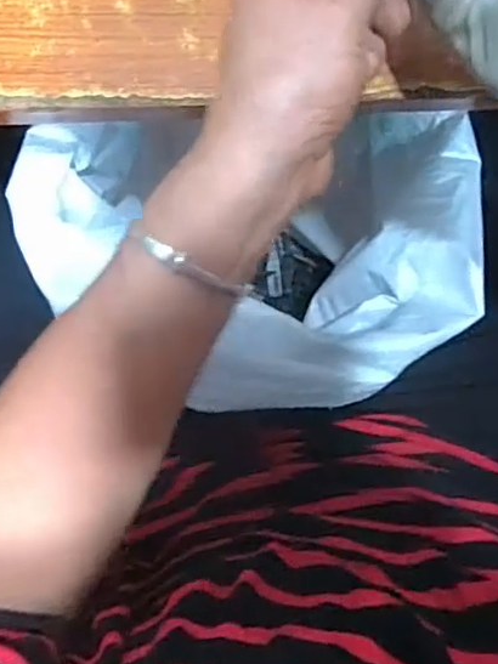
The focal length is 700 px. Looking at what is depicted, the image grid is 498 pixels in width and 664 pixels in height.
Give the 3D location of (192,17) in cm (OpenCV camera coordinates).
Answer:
(-2.7, -15.3, 32.5)

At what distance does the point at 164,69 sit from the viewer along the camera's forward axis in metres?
0.325

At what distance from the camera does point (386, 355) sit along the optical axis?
0.429 m

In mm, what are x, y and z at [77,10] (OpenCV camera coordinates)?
(-83, -155, 321)

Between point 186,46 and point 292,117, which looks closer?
point 292,117

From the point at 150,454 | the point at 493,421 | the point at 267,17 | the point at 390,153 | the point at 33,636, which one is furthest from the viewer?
the point at 390,153

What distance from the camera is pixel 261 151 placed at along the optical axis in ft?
0.810

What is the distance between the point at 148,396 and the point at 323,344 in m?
0.163

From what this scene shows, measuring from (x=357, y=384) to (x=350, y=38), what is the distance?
0.750ft

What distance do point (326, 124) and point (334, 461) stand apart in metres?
0.223

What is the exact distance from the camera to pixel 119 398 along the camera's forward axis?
0.897ft

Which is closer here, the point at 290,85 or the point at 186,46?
the point at 290,85

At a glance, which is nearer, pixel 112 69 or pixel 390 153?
pixel 112 69

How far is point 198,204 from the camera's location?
0.247 m

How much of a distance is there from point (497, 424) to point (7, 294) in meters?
0.349

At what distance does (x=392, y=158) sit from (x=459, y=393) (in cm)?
20.7

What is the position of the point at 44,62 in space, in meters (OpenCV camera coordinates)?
(-0.098, -0.129, 0.321)

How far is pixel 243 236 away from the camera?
0.855 ft

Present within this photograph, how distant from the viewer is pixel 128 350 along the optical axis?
0.265 metres

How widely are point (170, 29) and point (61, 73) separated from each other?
0.186 feet

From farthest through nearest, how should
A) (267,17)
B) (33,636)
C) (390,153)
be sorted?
(390,153)
(33,636)
(267,17)

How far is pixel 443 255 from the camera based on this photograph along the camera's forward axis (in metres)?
0.471

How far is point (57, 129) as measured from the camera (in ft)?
1.354
